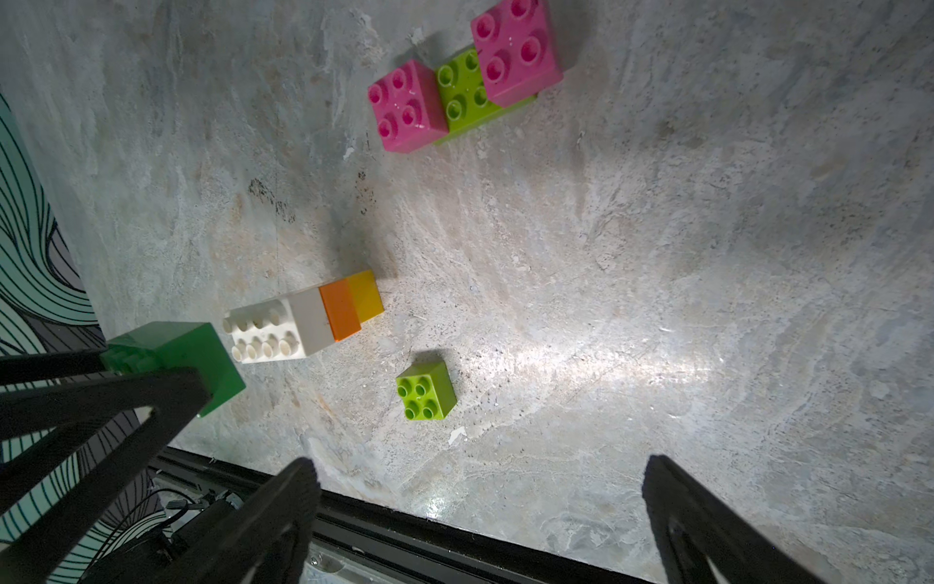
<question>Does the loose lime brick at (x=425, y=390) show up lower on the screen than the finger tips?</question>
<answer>no</answer>
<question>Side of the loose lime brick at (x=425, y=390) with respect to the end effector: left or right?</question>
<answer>left</answer>
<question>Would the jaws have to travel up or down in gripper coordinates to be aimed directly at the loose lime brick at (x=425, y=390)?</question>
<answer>down</answer>
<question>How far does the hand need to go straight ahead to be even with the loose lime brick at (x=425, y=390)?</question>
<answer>10.4 cm</answer>
